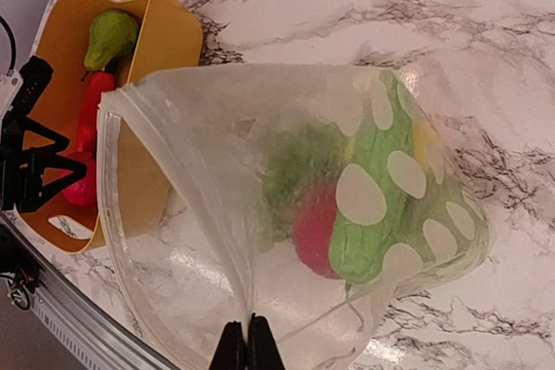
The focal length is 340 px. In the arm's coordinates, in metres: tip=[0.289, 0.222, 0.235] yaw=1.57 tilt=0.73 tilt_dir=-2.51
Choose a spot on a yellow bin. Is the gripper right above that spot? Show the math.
Yellow bin: pixel (170, 33)
Going straight down, the gripper lands at: (351, 244)
Gap right in the image: about -0.151 m
Gap up in the image: about 0.209 m
Image right, in the arm's axes = (cos(yaw), sin(yaw)) = (cos(1.57), sin(1.57)) = (0.001, 1.000)
Image up, in the arm's axes = (-sin(yaw), cos(yaw)) = (-1.000, 0.001)
Move = gap right * image right + gap up * image up = -0.151 * (0.001, 1.000) + 0.209 * (-1.000, 0.001) = (-0.209, -0.151) m
New position = tip + move = (0.289, 0.222) + (-0.209, -0.151) = (0.080, 0.071) m
Length of the move = sqrt((-0.209)^2 + (-0.151)^2) = 0.258 m
Lined up (within 0.02 m)? 0.258 >= 0.02, so no
